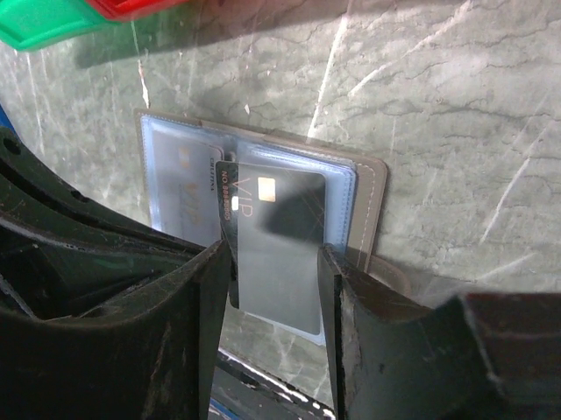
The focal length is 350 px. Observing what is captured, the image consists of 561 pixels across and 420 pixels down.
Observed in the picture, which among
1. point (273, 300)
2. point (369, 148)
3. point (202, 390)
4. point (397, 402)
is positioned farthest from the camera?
point (273, 300)

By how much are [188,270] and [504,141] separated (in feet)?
0.348

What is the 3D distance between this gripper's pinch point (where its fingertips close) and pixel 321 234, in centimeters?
1.9

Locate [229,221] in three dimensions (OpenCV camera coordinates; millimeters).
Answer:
(-30, 7, 180)

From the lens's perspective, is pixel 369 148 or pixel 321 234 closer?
pixel 369 148

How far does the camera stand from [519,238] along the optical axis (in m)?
0.111

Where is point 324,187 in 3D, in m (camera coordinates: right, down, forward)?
(0.016, -0.008, 0.145)

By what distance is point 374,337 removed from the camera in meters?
0.060

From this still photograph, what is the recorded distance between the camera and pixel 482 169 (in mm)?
112

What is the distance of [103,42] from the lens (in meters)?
0.219

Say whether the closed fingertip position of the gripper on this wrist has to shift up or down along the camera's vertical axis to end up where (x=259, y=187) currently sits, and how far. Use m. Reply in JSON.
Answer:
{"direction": "up", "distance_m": 0.026}

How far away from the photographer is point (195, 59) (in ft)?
0.575

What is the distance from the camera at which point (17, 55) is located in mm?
306

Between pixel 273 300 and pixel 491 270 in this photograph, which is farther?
pixel 273 300

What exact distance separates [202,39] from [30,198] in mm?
104

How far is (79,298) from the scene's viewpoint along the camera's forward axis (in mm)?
150

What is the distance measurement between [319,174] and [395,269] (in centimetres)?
5.1

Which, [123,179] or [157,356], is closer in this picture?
[157,356]

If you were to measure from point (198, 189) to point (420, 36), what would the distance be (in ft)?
0.419

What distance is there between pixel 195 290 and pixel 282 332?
115mm

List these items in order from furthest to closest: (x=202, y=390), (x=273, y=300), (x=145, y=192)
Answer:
(x=145, y=192) → (x=273, y=300) → (x=202, y=390)

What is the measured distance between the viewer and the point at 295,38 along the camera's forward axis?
13.8 centimetres

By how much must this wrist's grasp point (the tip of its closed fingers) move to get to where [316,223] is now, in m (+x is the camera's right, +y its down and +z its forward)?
(0.016, -0.010, 0.004)

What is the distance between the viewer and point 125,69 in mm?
214

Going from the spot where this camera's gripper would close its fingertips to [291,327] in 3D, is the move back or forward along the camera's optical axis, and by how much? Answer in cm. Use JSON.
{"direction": "forward", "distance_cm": 3.7}

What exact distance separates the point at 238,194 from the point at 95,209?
0.067 meters

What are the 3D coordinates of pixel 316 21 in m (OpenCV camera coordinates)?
(0.011, -0.071, 0.131)
